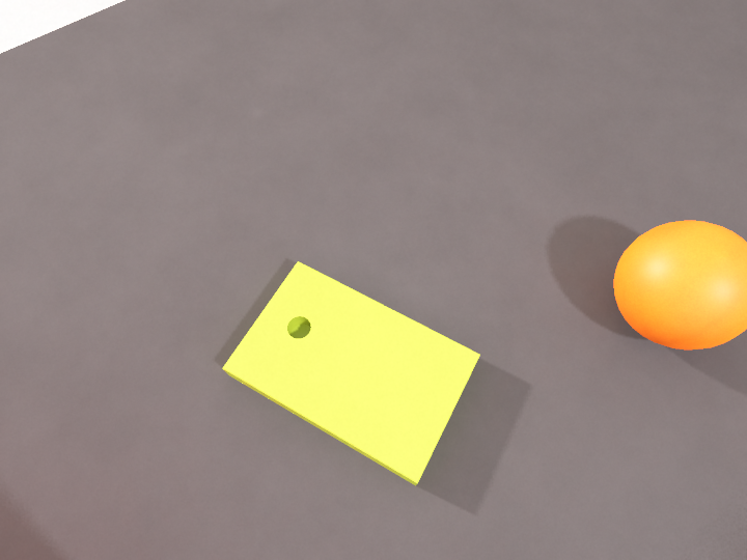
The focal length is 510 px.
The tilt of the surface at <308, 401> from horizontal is 0°.
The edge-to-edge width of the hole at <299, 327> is 0.013 metres.
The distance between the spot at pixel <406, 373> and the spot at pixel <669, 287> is 0.133 metres.
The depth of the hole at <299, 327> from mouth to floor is 0.012 metres.
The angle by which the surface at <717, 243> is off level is 10°.
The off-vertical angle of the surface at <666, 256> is 51°.
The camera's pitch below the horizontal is 64°.
